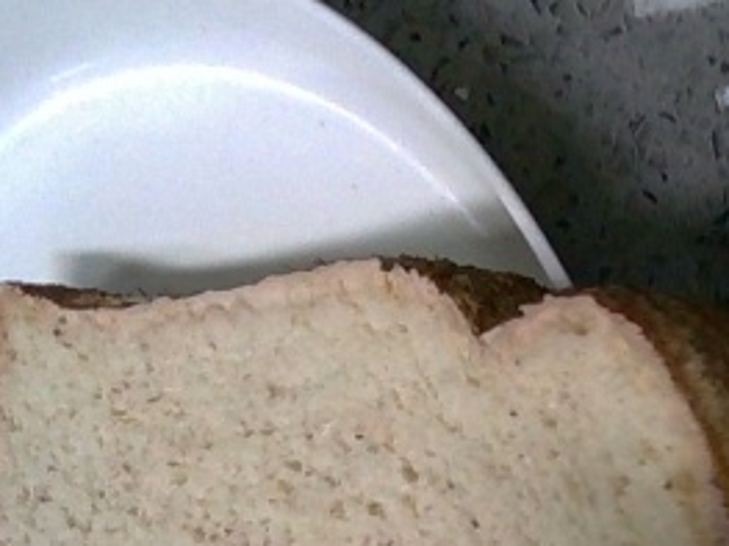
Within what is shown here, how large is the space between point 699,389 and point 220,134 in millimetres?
94

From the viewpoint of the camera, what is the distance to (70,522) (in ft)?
0.48

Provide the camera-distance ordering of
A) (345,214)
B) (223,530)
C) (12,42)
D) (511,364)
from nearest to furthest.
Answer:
(511,364)
(223,530)
(345,214)
(12,42)

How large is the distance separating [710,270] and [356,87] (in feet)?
0.15

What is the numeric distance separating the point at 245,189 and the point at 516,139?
0.131 ft

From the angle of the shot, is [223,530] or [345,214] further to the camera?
[345,214]

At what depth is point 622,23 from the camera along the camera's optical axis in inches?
5.11

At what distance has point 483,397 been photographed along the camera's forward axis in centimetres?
9.6

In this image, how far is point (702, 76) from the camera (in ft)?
0.40

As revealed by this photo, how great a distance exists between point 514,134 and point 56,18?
6.6cm

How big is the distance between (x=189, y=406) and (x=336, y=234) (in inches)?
1.26

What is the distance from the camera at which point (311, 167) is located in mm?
148

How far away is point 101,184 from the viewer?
175 millimetres

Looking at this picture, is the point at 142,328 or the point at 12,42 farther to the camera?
the point at 12,42

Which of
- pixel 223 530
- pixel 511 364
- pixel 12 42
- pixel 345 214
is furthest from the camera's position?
pixel 12 42

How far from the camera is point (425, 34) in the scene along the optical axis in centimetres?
14.7

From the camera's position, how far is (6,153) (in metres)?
0.18

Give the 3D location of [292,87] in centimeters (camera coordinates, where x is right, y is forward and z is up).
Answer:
(-0.8, 14.6, 2.3)

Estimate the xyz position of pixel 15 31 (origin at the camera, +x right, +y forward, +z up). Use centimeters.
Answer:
(-4.7, 16.9, 3.2)

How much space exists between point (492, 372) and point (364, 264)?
2.0 cm

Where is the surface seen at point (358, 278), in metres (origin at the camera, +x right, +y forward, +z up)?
(0.000, 0.110, -0.001)

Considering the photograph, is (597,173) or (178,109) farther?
(178,109)

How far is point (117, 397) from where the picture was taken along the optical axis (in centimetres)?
13.9
